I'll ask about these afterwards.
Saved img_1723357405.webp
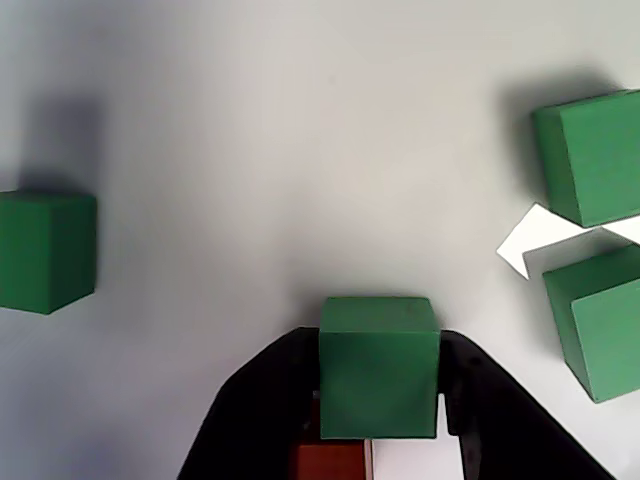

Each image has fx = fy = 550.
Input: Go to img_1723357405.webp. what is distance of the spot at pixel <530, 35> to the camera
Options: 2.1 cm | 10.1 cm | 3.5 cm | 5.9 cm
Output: 10.1 cm
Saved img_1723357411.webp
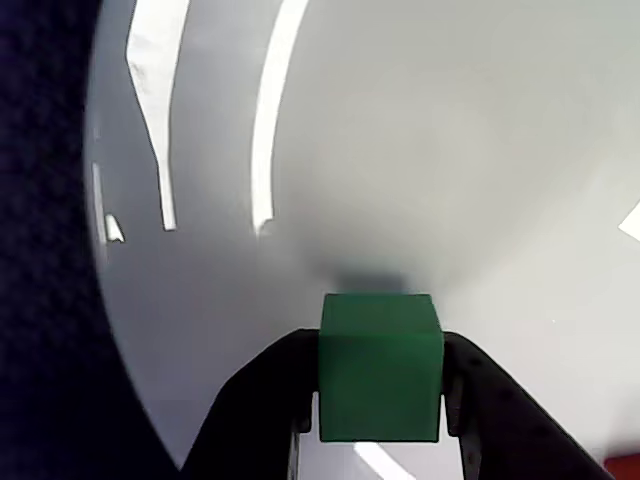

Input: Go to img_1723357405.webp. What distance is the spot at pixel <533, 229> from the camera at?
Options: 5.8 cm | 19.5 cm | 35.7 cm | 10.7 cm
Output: 10.7 cm
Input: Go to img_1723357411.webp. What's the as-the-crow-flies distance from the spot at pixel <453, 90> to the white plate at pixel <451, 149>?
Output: 1.2 cm
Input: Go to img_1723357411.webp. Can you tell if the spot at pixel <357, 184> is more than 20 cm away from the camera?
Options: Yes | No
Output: No
